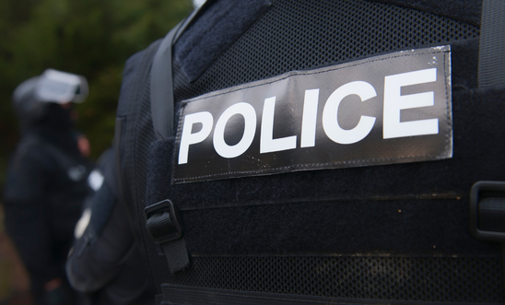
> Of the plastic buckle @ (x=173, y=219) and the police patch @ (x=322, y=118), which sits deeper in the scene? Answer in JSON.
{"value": "plastic buckle"}
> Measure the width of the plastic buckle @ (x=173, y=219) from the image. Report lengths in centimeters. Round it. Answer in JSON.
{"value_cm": 4}
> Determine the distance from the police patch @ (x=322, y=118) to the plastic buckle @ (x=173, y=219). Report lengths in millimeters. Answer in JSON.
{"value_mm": 182}
